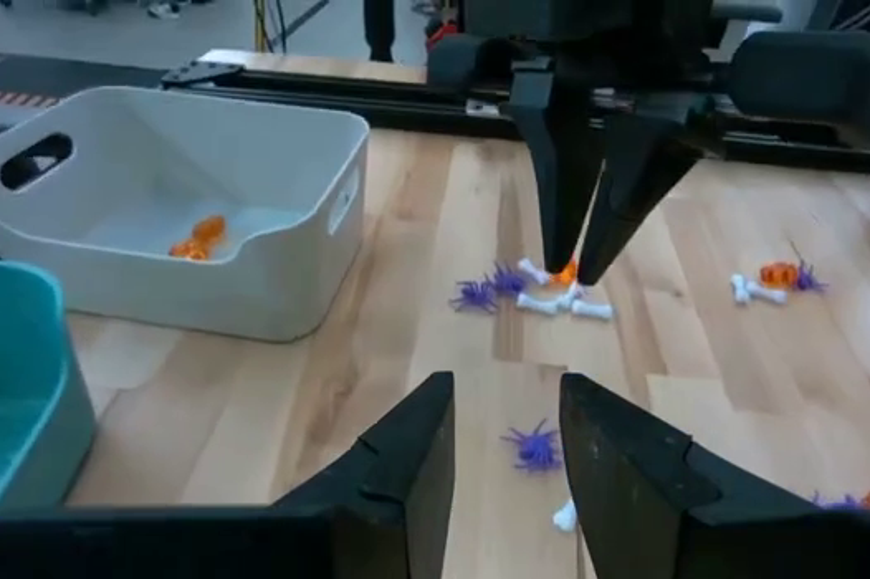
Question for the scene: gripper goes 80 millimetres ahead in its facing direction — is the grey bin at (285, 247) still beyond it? yep
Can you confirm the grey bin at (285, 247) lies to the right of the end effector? nope
